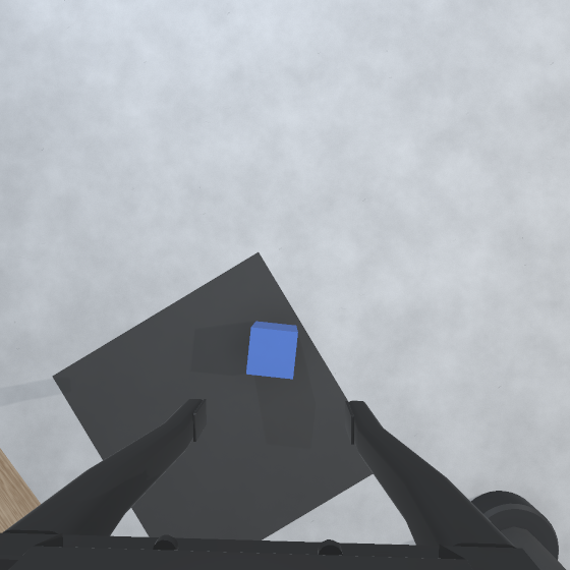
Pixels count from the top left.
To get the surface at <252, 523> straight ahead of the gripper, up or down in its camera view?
down
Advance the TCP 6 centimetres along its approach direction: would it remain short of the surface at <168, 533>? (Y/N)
Y
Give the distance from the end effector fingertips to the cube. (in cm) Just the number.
11.4
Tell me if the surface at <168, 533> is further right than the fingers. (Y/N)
N
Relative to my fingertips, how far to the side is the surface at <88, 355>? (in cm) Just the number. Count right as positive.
-20.5
